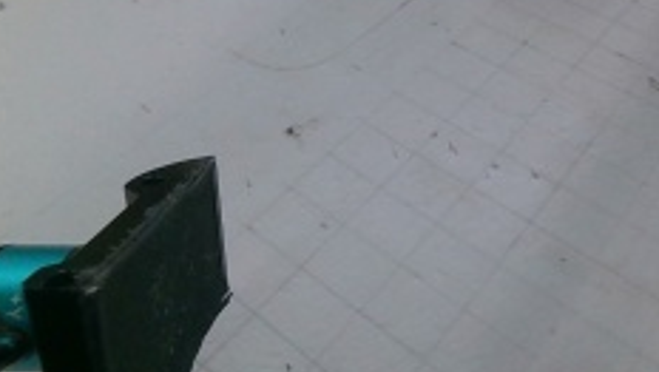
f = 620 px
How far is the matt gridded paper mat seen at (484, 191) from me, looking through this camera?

It's about 0.207 m away.

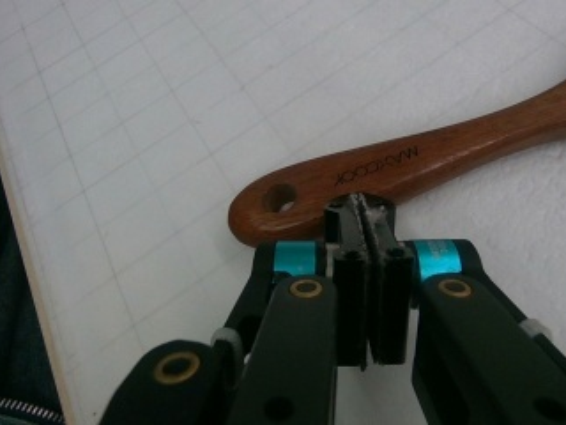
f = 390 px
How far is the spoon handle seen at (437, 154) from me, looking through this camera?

It's about 0.102 m away.

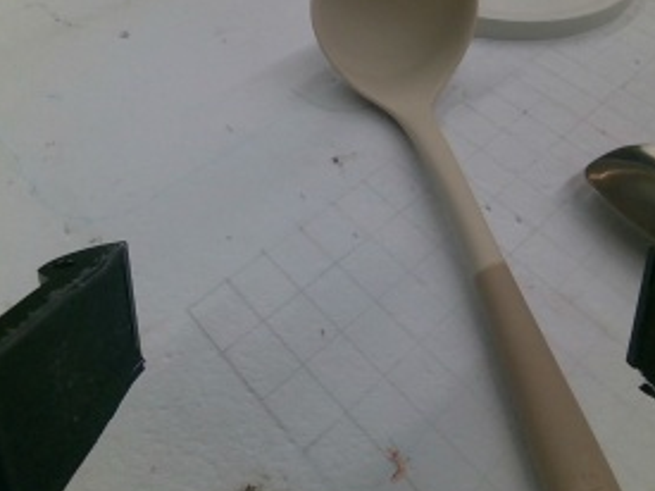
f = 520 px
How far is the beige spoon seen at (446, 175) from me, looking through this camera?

It's about 0.236 m away.

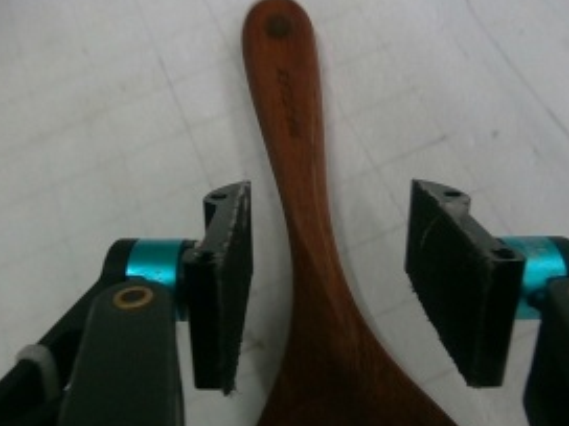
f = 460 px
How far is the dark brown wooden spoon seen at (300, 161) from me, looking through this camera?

It's about 0.122 m away.

